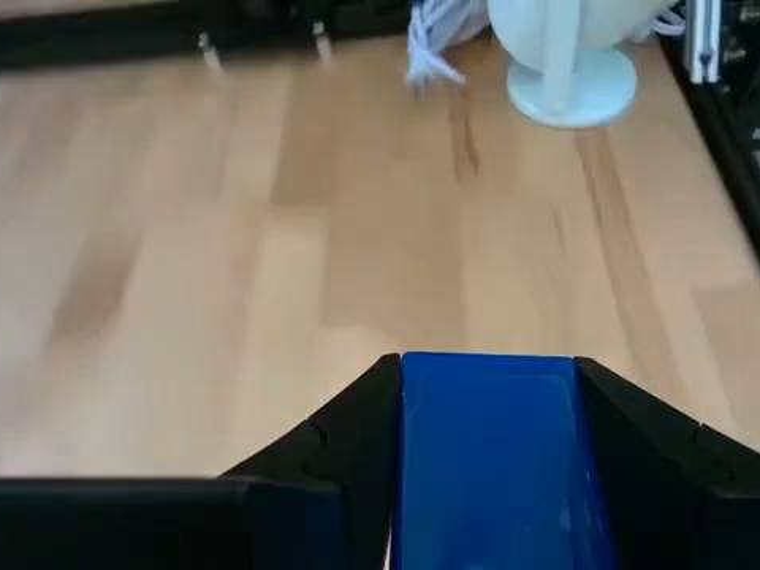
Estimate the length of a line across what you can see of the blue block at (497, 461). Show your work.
Physical span ≈ 3.2 cm
Edges: (401, 461), (592, 461)
Apparent span = 592 - 401 = 191 px
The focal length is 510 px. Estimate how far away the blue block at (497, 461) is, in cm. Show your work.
Distance from the camera = focal length * physical span / apparent span = 510 * 3.2 / 191 = 8.5 cm
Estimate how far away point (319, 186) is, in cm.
39.2
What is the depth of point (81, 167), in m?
0.42
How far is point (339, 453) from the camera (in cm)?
6.6
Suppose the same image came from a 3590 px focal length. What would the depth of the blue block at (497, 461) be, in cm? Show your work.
Distance from the camera = focal length * physical span / apparent span = 3590 * 3.2 / 191 = 60.1 cm
